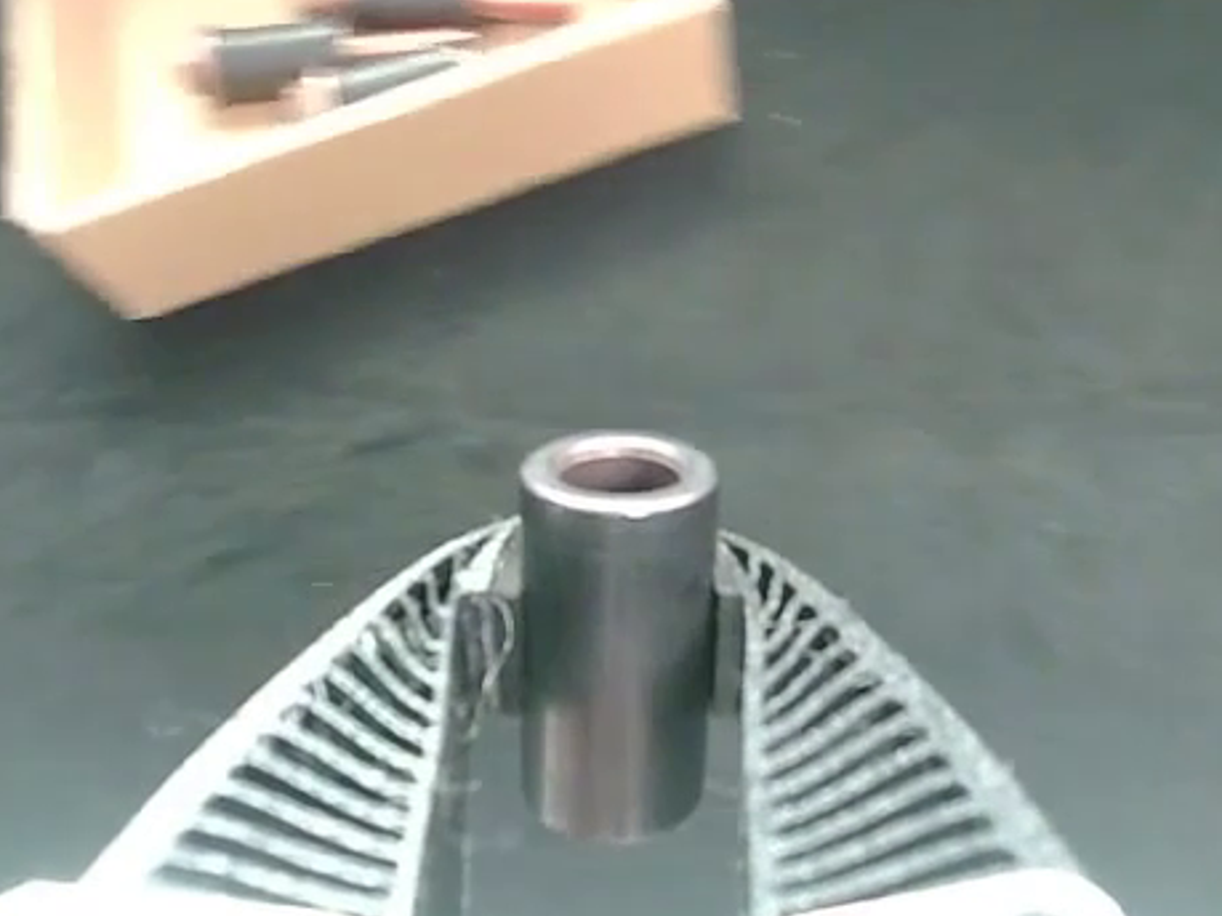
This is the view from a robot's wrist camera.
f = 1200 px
would the dark sleeve at x=618, y=667 be more than 0.9 centimetres across
[A] Yes
[B] No

[A] Yes

Can you estimate how long the dark sleeve at x=618, y=667 is?
[A] 6 centimetres
[B] 4 centimetres

[B] 4 centimetres

Could you estimate how far the dark sleeve at x=618, y=667 is from the camera?
[A] 6 centimetres
[B] 12 centimetres

[B] 12 centimetres

